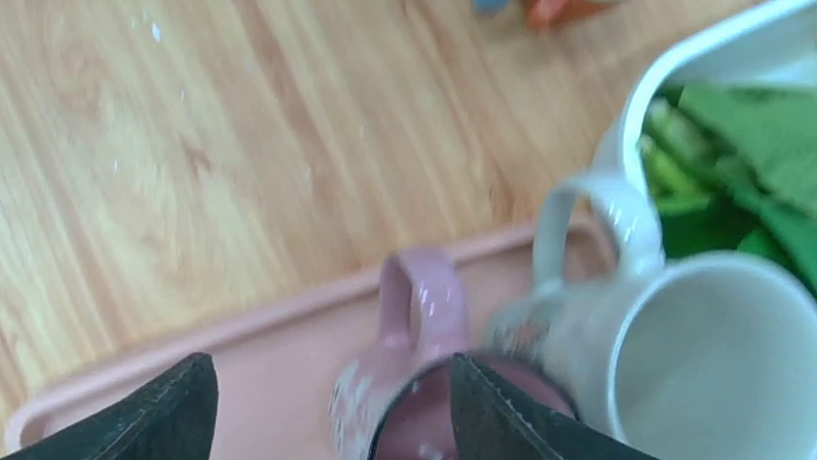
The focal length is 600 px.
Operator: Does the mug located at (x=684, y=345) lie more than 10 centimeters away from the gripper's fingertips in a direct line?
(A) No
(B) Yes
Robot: B
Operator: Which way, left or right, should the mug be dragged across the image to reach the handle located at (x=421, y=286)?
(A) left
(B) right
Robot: A
